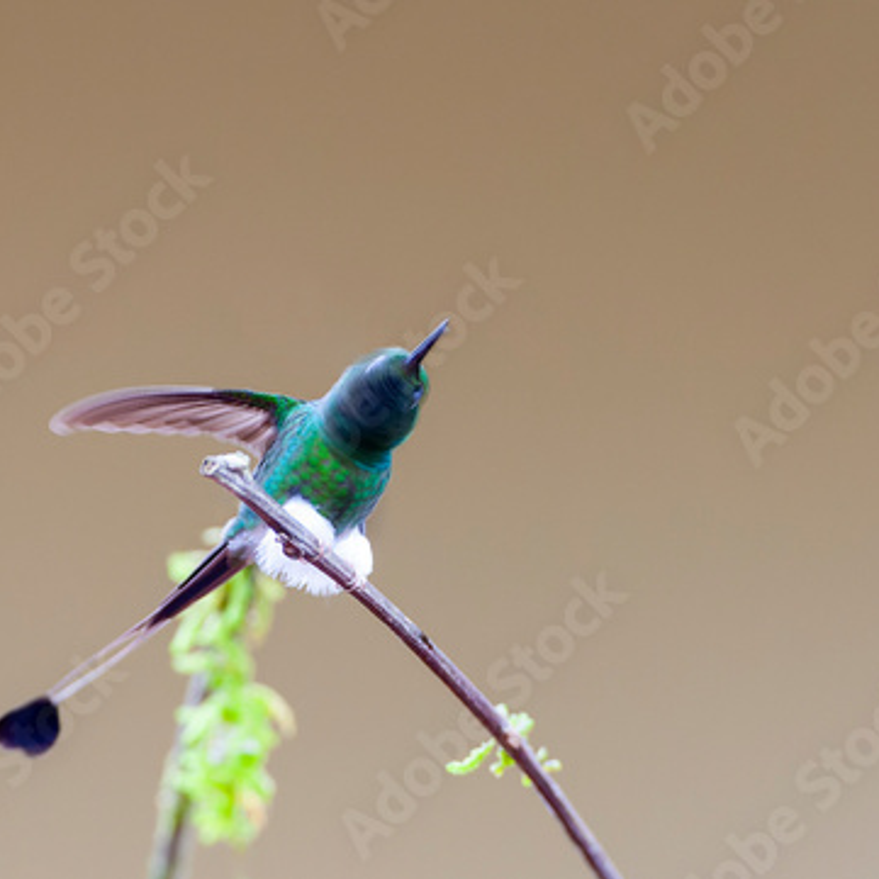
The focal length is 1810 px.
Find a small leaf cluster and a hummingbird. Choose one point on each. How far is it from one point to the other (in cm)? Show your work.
Small leaf cluster: at (227, 707), depth ≈ 29.1 cm
Hummingbird: at (288, 468), depth ≈ 36.0 cm
Gap in the image plane ≈ 3.8 cm
Depth gap = 36.0 − 29.1 = 6.9 cm
Total distance = √(gap in the image plane² + depth gap²) = √(3.8² + 6.9²) = 7.9 cm
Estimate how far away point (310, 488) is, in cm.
35.7
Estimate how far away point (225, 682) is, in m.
0.295
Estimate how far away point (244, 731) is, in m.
0.290
